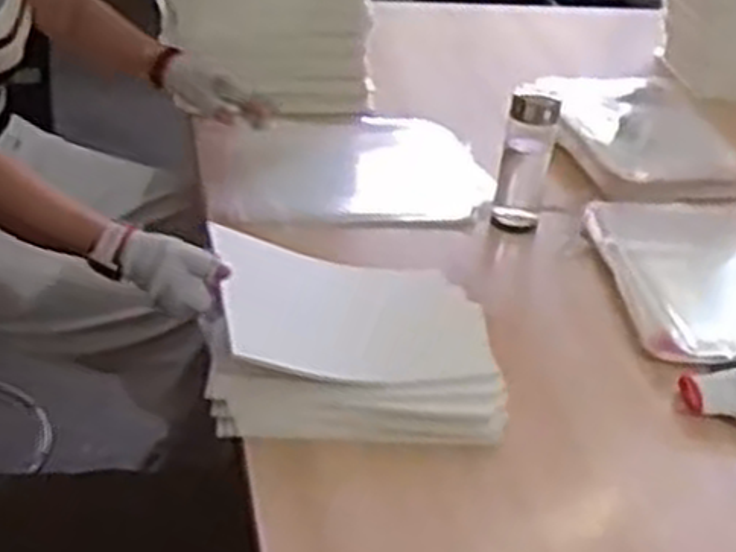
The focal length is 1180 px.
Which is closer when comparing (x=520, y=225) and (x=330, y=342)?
(x=330, y=342)

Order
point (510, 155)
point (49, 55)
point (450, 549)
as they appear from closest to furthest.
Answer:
point (450, 549) → point (510, 155) → point (49, 55)

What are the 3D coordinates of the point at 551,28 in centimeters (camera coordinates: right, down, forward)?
(36.7, -49.6, 238.7)

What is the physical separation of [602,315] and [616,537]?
0.320m

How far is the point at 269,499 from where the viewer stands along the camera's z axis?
1.064 m

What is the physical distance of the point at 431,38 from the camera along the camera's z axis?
6.355 ft

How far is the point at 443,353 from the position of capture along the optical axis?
1243mm

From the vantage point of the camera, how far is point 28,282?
1455 millimetres

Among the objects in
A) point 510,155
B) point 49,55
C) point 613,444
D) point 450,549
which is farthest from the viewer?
point 49,55

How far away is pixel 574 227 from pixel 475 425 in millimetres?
455

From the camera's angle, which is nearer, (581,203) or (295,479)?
(295,479)

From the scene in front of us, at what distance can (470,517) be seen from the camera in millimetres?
1114

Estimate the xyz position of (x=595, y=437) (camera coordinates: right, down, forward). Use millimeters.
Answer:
(232, 164, 1195)

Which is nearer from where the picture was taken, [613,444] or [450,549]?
[450,549]

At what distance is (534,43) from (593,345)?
1.054 metres

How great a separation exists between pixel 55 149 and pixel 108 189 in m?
0.100

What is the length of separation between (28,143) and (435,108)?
26.18 inches

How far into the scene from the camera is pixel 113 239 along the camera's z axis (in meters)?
1.173

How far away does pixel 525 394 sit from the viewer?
48.26 inches

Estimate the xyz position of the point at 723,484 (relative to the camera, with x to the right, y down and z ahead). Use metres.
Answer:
(0.355, 0.208, 1.171)

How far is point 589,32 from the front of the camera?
2.439 meters

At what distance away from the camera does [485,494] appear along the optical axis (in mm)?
1136

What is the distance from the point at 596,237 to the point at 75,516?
2.642 ft
